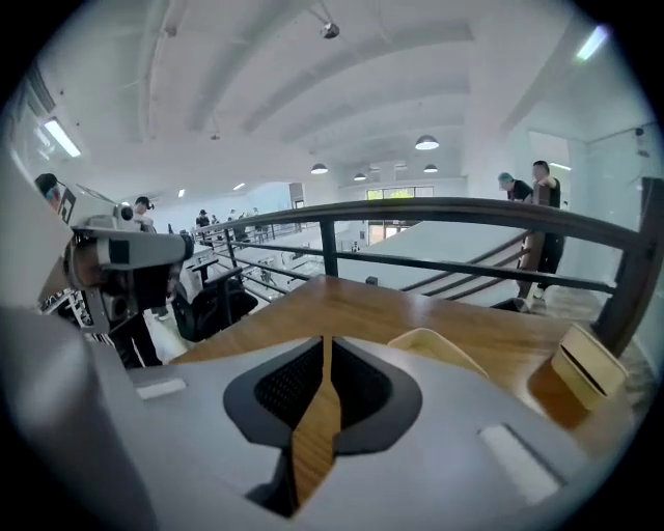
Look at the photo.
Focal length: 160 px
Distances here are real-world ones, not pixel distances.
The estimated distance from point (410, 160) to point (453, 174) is 5 feet.
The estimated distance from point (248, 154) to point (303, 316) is 16 feet.
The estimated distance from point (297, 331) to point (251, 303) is 3 feet.
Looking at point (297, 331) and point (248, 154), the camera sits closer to point (297, 331).
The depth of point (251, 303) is 3 feet.
